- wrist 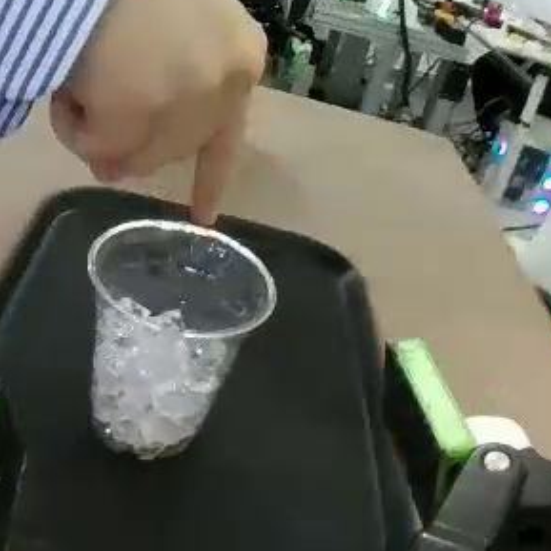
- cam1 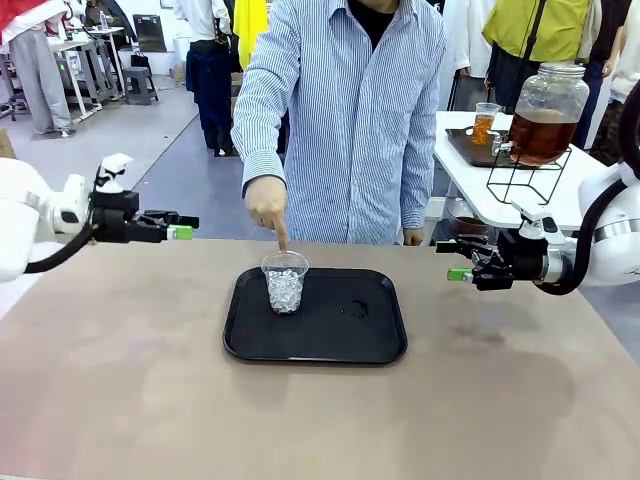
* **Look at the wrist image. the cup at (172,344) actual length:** 12.4 centimetres
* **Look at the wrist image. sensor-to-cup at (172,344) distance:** 30.8 centimetres
